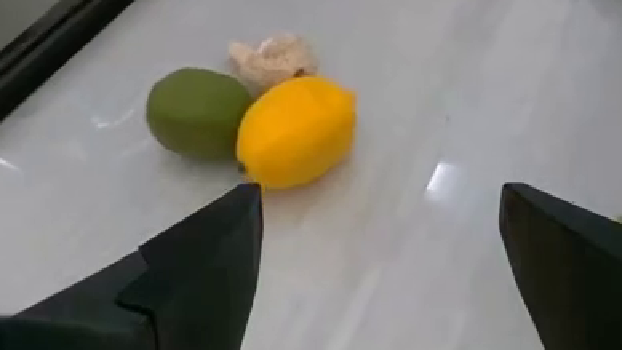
- Scanning the camera image from right to left, does the garlic bulb seen at x=269, y=59 show up earlier than the gripper?
= no
- Counting pixel rows from the top of the image, which of the yellow fruit seen at x=299, y=131 or the garlic bulb seen at x=269, y=59 has the higher row index?
= the yellow fruit
